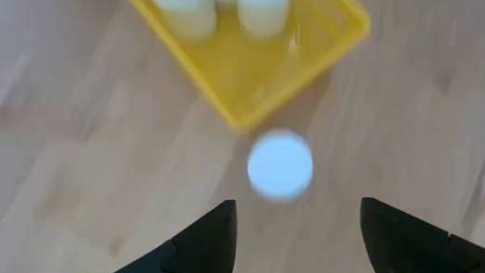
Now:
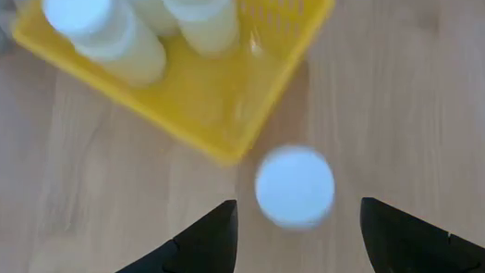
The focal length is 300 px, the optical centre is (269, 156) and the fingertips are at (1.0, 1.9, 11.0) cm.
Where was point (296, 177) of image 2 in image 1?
[282, 159]
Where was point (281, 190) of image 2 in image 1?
[267, 164]
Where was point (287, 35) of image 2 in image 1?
[322, 45]
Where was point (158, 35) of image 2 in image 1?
[216, 4]
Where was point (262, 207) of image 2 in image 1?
[251, 177]
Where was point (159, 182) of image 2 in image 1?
[171, 125]
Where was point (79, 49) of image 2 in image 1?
out of view
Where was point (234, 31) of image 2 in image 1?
[280, 25]
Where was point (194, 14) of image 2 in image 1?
out of view
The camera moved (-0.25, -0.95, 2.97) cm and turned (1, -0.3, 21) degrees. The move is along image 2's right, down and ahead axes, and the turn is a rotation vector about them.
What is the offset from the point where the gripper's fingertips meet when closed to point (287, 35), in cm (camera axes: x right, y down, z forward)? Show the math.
In image 1: (322, 45)
Lens distortion: small
Corrected for the turn = (322, 45) rotated by (-1, 0.3, -21) degrees = (281, 39)
Shift in x = 281 - 287 = -6 px, too small to triangulate
Estimated depth ≈ 19.9 cm
Right of the camera = (x - centre x) * depth / focal length = (287 - 269) * 19.9 / 300 = 1.2 cm
Down from the camera = (y - centre y) * depth / focal length = (35 - 156) * 19.9 / 300 = -8.0 cm
From the fingertips = (right, down, depth) - fingertips = (1.2, -8.0, 19.9) - (1.0, 1.9, 11.0) = (0.2, -9.9, 8.9) cm
Would the fingertips close on that exact spot? no
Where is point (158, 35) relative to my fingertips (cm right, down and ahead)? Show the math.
In image 1: (216, 4)
Lens distortion: small
Corrected for the turn = (216, 4) rotated by (-1, 0.3, -21) degrees = (168, 39)
Shift in x = 168 - 158 = 10 px
Pixels from centre = 168 - 269 = -101 px
Depth = (focal length * move right - pixels from centre * move ahead) / shift = (300 * (-0.25) - (-101) * 2.97) / 10 = (-75 - (-299.97)) / 10 = 224.97 / 10 = 22.5 cm
Right of the camera = (x - centre x) * depth / focal length = (158 - 269) * 22.5 / 300 = -8.3 cm
Down from the camera = (y - centre y) * depth / focal length = (35 - 156) * 22.5 / 300 = -9.1 cm
From the fingertips = (right, down, depth) - fingertips = (-8.3, -9.1, 22.5) - (1.0, 1.9, 11.0) = (-9.3, -11.0, 11.5) cm
Would the fingertips close on that exact spot? no
